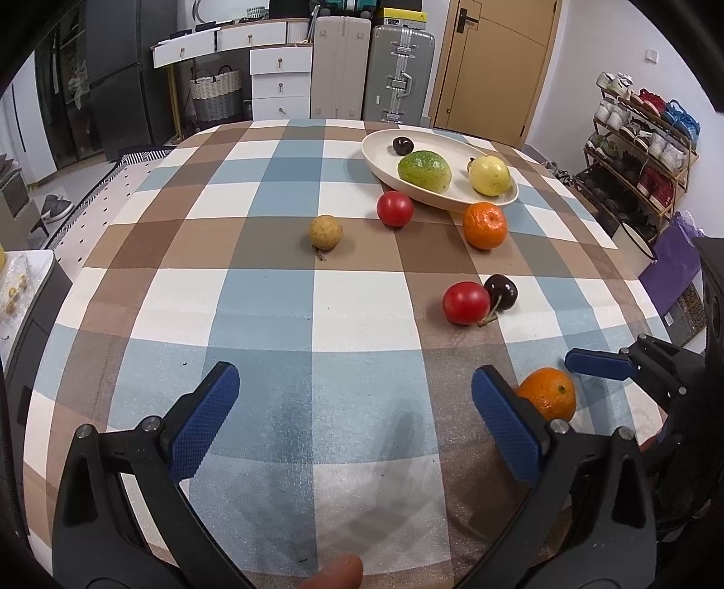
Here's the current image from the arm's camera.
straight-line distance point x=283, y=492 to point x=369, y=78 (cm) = 165.2
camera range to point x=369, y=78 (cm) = 121.7
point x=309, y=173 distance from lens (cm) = 29.1
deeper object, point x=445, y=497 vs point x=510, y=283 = point x=510, y=283
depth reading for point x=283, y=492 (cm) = 10.3
